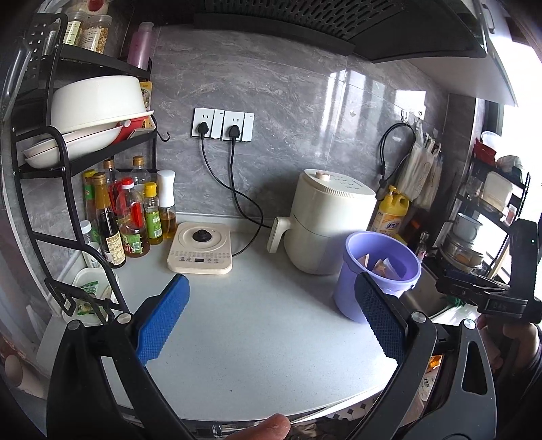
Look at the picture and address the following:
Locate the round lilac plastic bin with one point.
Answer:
[379,270]

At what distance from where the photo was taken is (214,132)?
54.6 centimetres

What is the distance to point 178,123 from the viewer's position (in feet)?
1.70

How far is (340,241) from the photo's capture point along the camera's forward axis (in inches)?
20.22

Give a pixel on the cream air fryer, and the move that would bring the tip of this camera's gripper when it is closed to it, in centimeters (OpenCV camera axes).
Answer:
[328,220], offset (13.9, -2.7, 35.7)

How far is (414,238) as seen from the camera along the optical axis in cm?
76.9

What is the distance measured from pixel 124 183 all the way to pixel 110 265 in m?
0.22

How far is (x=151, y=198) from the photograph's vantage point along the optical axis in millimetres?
502

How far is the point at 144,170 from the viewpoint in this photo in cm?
50.3

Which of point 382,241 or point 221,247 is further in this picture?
point 221,247

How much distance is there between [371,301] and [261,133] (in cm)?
57.9

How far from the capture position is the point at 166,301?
0.272 ft

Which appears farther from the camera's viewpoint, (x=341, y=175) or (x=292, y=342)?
(x=341, y=175)

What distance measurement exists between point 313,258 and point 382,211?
400 millimetres

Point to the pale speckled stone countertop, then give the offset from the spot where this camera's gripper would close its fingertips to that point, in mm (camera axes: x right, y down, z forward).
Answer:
[257, 332], offset (-27, 201, 250)

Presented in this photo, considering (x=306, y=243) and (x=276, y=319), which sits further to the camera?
(x=306, y=243)

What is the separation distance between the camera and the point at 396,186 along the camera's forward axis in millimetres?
719

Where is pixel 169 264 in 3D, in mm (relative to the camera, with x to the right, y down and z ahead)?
(-250, 118, 466)

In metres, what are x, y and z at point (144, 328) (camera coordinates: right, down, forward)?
(-0.050, 0.044, 0.062)

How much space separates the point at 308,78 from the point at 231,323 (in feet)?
2.23
